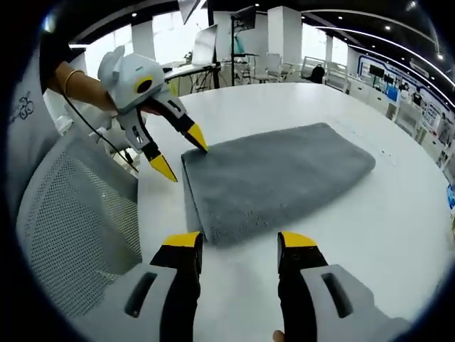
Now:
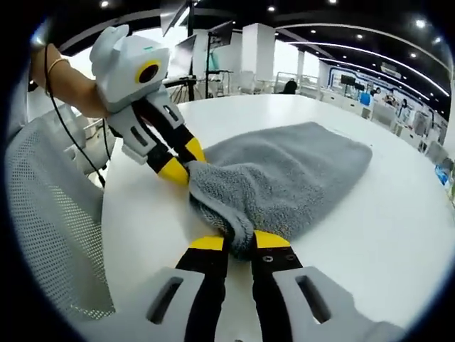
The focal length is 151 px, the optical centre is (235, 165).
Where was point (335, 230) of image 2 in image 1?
[313, 231]
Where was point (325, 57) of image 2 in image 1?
[354, 44]
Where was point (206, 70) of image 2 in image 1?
[231, 53]
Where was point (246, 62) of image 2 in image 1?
[272, 45]
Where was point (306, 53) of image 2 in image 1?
[334, 38]
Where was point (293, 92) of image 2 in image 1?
[320, 79]
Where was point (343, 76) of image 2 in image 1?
[371, 66]
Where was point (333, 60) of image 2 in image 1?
[362, 48]
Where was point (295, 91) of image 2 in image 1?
[322, 78]
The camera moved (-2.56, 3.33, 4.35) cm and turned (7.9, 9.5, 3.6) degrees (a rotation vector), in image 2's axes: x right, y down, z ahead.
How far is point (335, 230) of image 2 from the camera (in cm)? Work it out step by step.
In image 1: (313, 231)
Lens distortion: too large to triangulate
Estimated depth: about 11.9 cm
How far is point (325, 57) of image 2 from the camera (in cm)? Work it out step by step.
In image 1: (354, 44)
Lens distortion: too large to triangulate
Estimated depth: about 457.1 cm
